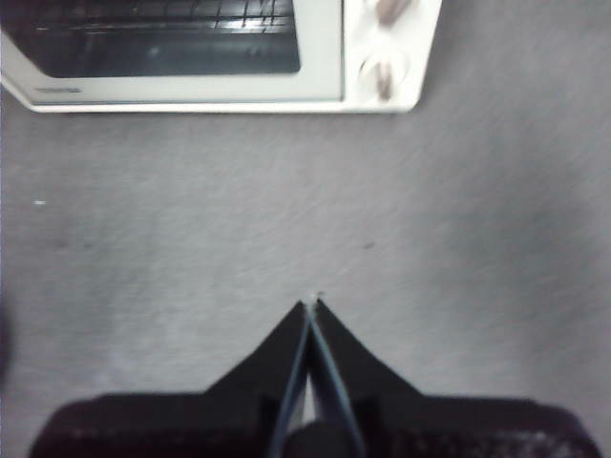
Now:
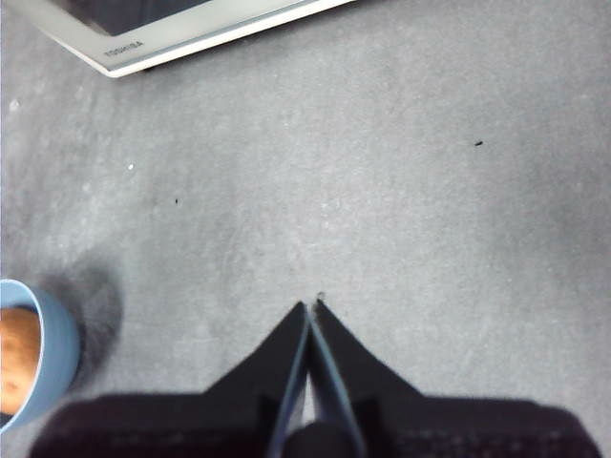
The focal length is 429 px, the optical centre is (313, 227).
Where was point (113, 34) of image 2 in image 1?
[52, 76]
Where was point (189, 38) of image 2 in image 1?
[130, 99]
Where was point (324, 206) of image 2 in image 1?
[239, 275]
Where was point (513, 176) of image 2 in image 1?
[390, 275]
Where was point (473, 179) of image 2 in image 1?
[361, 273]
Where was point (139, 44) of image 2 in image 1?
[77, 91]
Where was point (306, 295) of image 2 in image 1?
[214, 354]
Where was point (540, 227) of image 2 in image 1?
[405, 317]
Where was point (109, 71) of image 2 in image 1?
[33, 104]
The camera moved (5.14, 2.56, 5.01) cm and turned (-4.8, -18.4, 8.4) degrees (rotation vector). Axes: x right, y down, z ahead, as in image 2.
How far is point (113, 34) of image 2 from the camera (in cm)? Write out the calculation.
In image 1: (52, 76)
Lens distortion: small
Corrected for the turn = (52, 76) rotated by (4.8, 18.4, -8.4) degrees = (191, 84)
Disparity in x = 191 - 113 = 78 px
Pixels from centre = 191 - 313 = -122 px
Depth = (focal length · move right - pixels from centre · move ahead) / disparity = (429 · 5.14 - (-122) · 5.01) / 78 = (2205.06 - (-611.22)) / 78 = 2816.28 / 78 = 36.1 cm
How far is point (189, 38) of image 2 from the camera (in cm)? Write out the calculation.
In image 1: (130, 99)
Lens distortion: small
Corrected for the turn = (130, 99) rotated by (4.8, 18.4, -8.4) degrees = (257, 88)
Disparity in x = 257 - 189 = 68 px
Pixels from centre = 257 - 313 = -56 px
Depth = (focal length · move right - pixels from centre · move ahead) / disparity = (429 · 5.14 - (-56) · 5.01) / 68 = (2205.06 - (-280.56)) / 68 = 2485.62 / 68 = 36.6 cm
